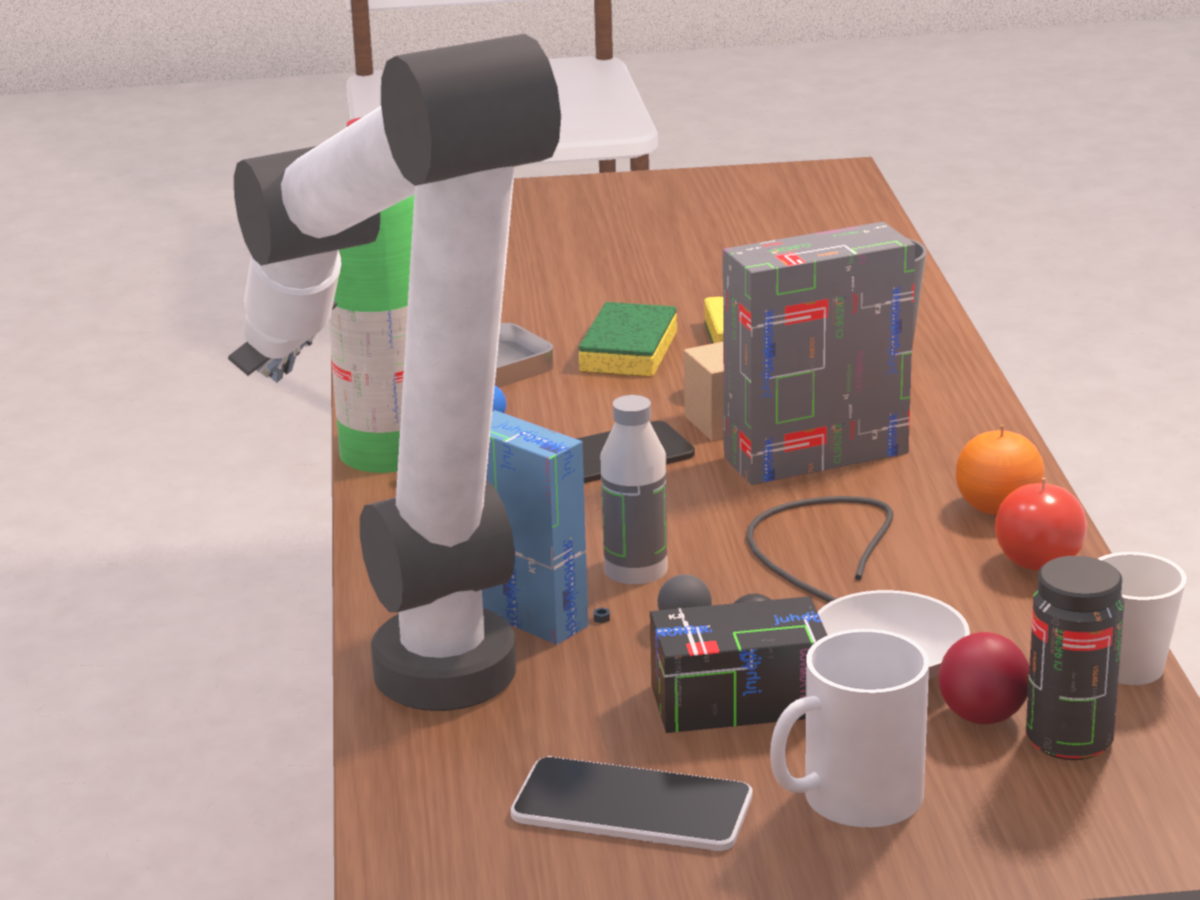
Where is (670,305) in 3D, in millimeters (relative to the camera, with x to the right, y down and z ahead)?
(72, -148, 2498)

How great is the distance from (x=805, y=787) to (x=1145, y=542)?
70.73 inches

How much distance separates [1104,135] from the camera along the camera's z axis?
4866 millimetres

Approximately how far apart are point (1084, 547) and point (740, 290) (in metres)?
0.358

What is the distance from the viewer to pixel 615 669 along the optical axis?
6.110 ft

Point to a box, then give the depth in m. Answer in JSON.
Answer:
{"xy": [817, 351], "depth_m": 2.099}

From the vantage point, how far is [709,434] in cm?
221.3

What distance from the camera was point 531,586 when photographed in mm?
1891

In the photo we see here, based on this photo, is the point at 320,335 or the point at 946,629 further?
the point at 320,335

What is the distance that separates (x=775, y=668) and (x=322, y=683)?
1404 mm

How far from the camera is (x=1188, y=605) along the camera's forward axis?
10.489 ft

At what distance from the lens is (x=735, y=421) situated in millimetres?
2138

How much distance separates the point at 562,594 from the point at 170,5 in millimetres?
3655

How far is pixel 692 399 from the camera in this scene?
2234 mm

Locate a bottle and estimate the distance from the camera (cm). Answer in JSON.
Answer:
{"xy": [634, 496], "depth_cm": 194.5}

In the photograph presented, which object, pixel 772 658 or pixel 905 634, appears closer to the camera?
pixel 772 658

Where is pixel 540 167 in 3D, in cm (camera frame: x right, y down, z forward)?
(-11.7, -55.3, 478.8)

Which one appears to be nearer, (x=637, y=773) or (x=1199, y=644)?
(x=637, y=773)

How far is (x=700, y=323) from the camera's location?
2454mm
